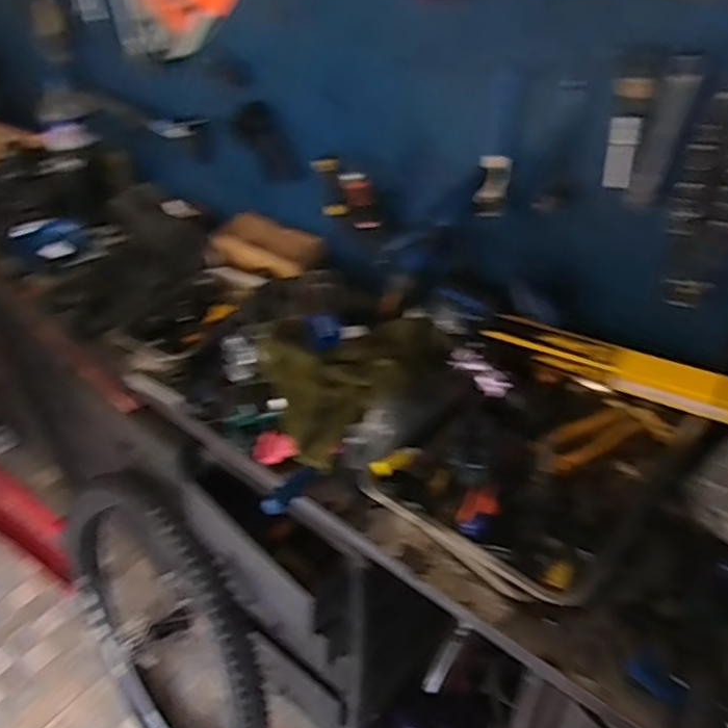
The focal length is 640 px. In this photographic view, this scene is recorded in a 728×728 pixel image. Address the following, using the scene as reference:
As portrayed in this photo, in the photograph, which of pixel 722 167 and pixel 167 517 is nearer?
pixel 722 167

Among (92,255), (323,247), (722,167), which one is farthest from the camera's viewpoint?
(92,255)

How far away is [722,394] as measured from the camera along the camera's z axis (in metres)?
0.785

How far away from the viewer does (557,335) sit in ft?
2.854

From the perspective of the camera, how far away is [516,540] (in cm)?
66.4

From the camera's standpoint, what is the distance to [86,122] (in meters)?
1.344

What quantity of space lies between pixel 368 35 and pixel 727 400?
2.204 feet

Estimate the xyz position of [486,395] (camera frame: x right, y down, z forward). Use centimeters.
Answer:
(16.6, 4.4, 86.6)

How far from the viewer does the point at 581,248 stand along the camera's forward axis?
2.837 feet

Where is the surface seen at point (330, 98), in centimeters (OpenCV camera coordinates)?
(-5.1, -40.1, 99.1)

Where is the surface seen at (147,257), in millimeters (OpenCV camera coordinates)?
(-438, -214, 1308)

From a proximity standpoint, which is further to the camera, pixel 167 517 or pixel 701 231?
pixel 167 517

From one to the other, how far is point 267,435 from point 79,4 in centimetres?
93.3

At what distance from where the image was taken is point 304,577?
3.579 ft

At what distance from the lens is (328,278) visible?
1068mm

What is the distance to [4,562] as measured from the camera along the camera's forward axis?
1.780 meters

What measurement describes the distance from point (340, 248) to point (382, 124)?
0.829ft

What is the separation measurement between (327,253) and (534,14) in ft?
1.836

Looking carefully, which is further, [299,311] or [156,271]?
[156,271]

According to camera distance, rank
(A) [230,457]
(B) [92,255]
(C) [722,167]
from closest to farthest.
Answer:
(C) [722,167]
(A) [230,457]
(B) [92,255]

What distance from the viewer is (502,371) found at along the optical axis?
0.876m

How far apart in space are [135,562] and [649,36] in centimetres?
174.2

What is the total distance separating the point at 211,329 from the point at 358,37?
0.512 meters
